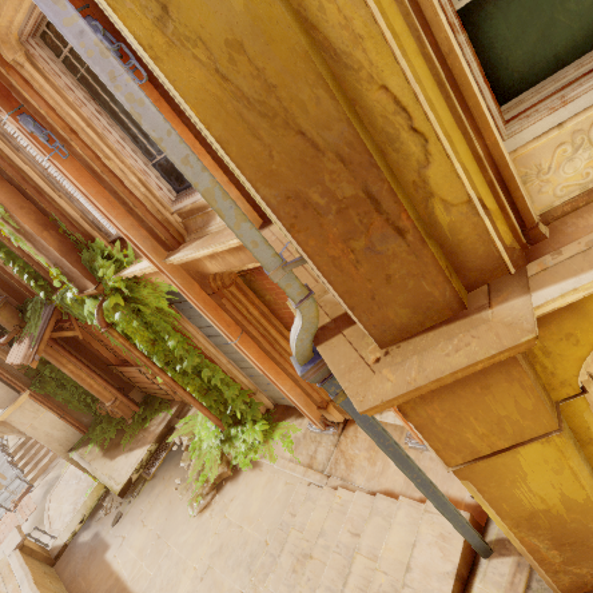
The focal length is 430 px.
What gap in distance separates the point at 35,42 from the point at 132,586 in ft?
32.1

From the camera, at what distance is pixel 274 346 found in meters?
7.56

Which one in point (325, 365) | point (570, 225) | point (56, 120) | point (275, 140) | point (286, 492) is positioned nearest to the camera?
point (275, 140)

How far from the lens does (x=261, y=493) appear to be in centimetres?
868

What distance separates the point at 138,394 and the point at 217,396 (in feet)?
16.7

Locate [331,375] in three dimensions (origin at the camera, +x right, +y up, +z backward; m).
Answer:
(0.23, -0.52, -2.93)

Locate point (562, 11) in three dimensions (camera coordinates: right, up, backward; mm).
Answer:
(1237, 1330, -1917)

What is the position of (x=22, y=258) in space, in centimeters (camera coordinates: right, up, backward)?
(-629, 89, -948)

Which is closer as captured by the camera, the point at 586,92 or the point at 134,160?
the point at 586,92

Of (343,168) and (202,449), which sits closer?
(343,168)

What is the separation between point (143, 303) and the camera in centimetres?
812

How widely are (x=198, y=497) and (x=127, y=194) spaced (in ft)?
22.1

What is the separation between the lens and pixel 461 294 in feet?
7.28

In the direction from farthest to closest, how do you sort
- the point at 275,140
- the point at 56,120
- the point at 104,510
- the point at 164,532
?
the point at 104,510 → the point at 164,532 → the point at 56,120 → the point at 275,140

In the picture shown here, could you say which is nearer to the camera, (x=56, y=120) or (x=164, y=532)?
(x=56, y=120)

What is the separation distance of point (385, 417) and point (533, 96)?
6.72 meters

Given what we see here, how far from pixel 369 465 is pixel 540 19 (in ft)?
23.0

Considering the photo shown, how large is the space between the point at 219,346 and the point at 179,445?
3.88 meters

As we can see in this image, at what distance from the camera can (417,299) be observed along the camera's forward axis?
86.8 inches

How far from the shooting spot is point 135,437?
12.5 meters

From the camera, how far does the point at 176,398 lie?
12316mm

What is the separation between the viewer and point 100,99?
17.0 feet

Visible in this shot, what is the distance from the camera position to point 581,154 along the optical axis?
6.97 feet
